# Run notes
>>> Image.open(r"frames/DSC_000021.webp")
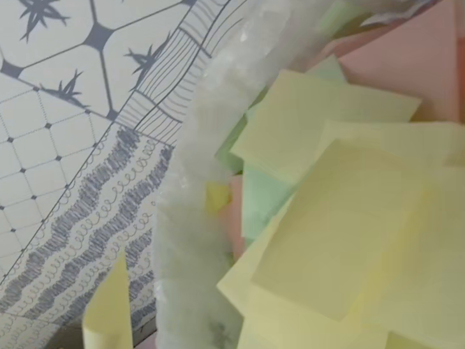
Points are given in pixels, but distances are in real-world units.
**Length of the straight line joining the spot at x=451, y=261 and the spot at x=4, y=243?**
20 inches

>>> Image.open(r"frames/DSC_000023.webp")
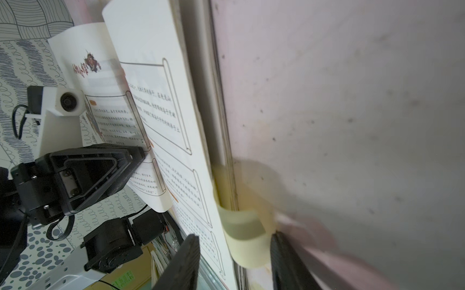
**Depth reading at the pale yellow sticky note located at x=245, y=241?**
4 inches

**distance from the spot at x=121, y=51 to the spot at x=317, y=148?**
6 inches

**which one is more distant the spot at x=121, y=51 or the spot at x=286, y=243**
the spot at x=121, y=51

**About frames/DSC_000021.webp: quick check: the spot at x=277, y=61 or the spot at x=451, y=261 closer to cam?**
the spot at x=451, y=261

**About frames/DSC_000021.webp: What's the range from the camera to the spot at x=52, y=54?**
14 inches

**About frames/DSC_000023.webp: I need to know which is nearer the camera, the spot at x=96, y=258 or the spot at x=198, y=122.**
the spot at x=198, y=122

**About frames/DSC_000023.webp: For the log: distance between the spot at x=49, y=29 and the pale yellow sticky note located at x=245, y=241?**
28 inches

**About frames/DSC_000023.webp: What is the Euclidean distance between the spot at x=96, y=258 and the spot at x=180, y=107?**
16 inches

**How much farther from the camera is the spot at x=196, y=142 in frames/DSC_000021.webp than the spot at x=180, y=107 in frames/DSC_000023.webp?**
7 inches

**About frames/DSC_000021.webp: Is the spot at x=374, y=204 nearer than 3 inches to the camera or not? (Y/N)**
N

